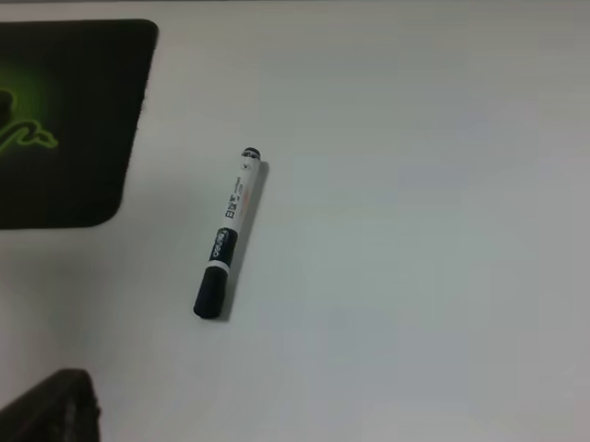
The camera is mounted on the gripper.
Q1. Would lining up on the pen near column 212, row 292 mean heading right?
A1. no

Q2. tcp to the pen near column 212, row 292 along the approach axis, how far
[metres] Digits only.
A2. 0.27

